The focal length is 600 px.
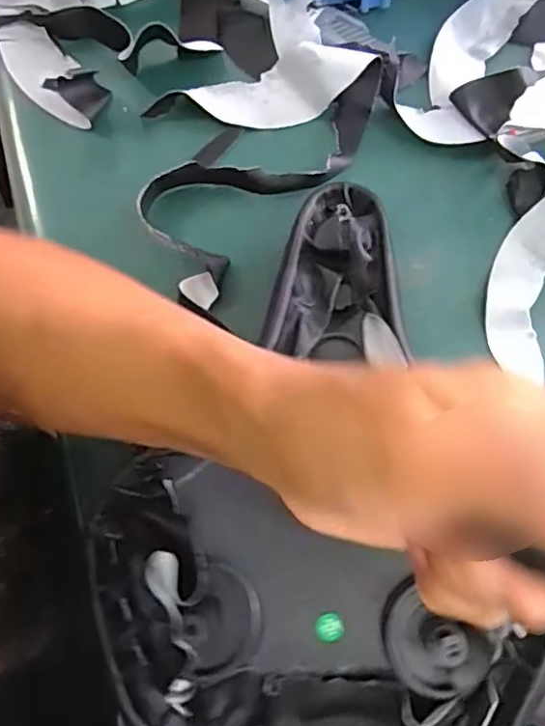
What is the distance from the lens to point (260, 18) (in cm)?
36.0

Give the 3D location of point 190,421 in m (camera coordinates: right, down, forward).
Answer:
(-0.025, 0.017, 0.206)

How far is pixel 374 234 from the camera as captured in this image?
28.9 cm

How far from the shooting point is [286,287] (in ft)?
0.908

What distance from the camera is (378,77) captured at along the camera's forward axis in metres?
0.340

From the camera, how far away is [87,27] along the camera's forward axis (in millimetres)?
359

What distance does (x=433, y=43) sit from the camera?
0.348m

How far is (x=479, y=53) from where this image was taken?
34.5 cm

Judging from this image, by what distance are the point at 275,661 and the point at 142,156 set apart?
27.3cm

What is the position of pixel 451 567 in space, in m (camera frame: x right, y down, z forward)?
(0.050, 0.053, 0.166)

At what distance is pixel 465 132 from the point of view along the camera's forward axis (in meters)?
0.328

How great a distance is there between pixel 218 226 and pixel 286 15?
0.143 m

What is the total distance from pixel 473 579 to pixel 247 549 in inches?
5.03

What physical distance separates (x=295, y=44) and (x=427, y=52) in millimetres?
87

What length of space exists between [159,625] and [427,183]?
0.856 feet

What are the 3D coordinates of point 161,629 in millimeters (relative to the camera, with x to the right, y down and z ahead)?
(-39, 97, 248)

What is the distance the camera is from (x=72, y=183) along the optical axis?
365 millimetres

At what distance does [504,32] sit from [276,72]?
0.491 feet
